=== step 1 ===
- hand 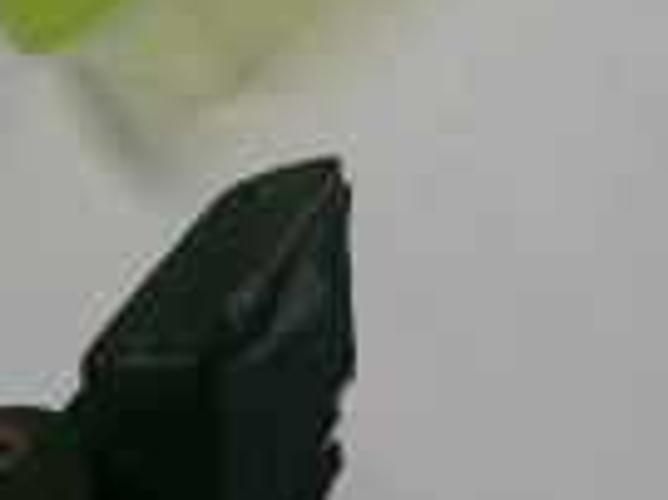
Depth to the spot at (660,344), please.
19.3cm
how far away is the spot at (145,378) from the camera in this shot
7.4cm
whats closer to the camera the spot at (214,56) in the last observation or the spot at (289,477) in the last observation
the spot at (289,477) in the last observation
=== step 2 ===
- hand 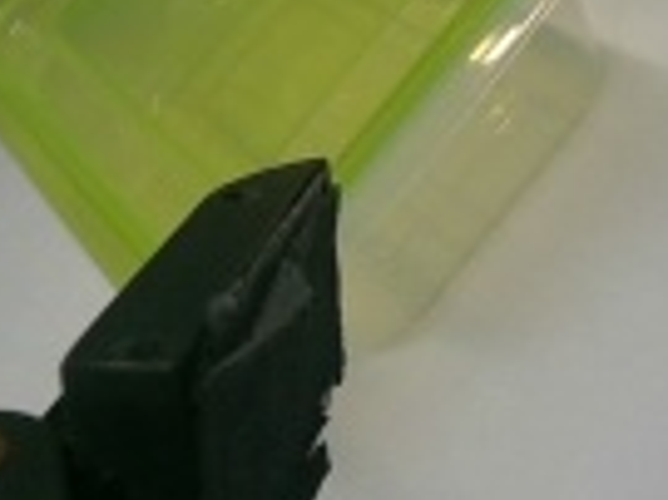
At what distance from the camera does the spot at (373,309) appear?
23.1cm
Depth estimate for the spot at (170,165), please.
23.3cm
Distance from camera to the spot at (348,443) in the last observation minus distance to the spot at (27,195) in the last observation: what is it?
-11.2cm
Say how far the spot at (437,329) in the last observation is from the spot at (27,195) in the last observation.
15.9cm
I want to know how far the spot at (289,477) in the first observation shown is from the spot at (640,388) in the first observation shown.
11.9cm
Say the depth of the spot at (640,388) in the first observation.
19.2cm
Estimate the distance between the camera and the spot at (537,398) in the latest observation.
20.1cm
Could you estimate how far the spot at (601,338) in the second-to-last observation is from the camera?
20.2cm
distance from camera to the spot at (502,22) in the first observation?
25.6cm
